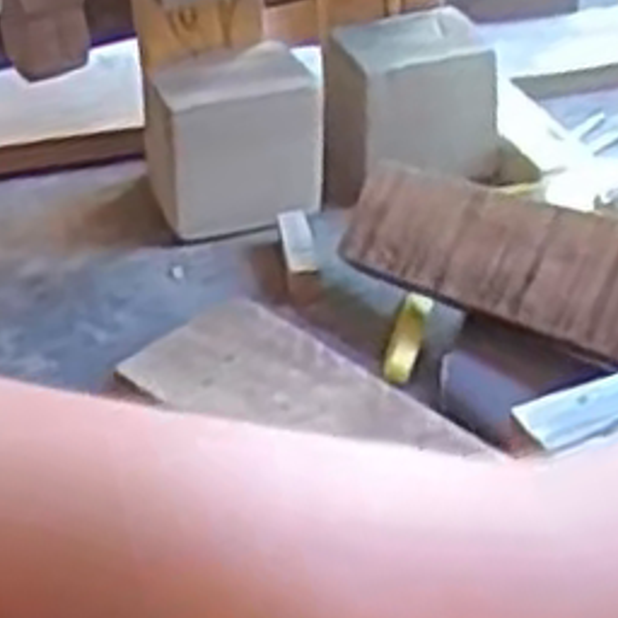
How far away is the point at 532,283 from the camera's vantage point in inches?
16.63

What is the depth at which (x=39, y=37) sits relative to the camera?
46.8cm

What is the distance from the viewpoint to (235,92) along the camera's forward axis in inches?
18.71

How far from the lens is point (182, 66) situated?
49.3 cm

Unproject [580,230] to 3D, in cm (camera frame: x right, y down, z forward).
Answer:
(7.5, -2.1, 41.9)

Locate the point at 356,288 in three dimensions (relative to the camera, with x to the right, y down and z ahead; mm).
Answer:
(15, -6, 478)

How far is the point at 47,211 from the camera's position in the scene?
514mm

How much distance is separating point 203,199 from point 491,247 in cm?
9.9

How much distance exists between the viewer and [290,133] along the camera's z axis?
0.48 m

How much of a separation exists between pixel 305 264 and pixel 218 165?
0.04m

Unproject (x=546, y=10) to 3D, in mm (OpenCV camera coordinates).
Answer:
(95, -120, 607)

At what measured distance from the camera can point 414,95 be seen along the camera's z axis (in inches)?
19.24

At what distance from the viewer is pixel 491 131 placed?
1.664 feet

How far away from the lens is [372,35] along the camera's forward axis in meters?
0.51
